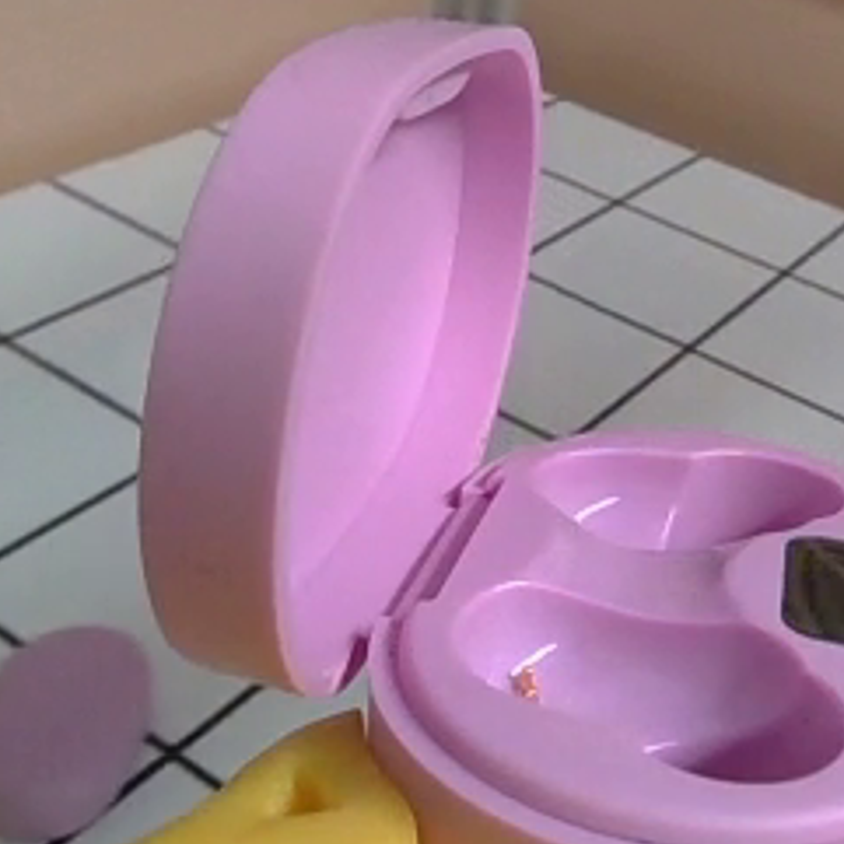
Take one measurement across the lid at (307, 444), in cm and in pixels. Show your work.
True span ≈ 4.0 cm
Edge pixels: (250, 675), (413, 23)
Span in the image = √((413 − 250)² + (675 − 23)²) = 672 px
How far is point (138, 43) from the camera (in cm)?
69.2
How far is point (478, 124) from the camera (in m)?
0.113
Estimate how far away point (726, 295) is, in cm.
66.5
